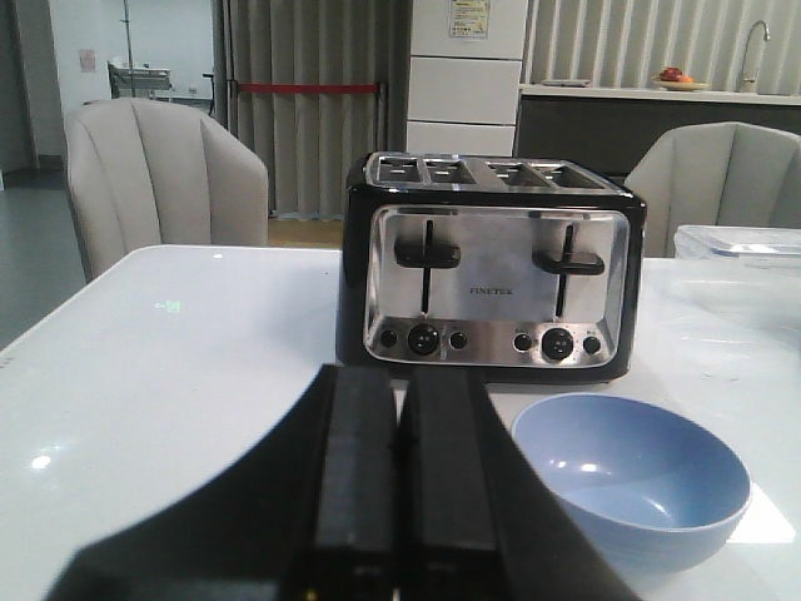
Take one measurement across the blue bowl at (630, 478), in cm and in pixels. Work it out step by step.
True size: about 13.1 cm
Edge pixels: (576, 393), (711, 555)
Size in the image = sqrt((711 - 576)^2 + (555 - 393)^2) = 211 px
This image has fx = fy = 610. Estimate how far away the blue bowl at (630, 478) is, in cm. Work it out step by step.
Depth = focal length * true size / size in the image = 610 * 13.1 / 211 = 37.9 cm
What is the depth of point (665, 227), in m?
1.704
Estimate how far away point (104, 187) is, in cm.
139.3
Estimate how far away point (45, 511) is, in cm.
37.8
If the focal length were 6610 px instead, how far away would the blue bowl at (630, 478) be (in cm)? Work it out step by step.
Depth = focal length * true size / size in the image = 6610 * 13.1 / 211 = 410.4 cm
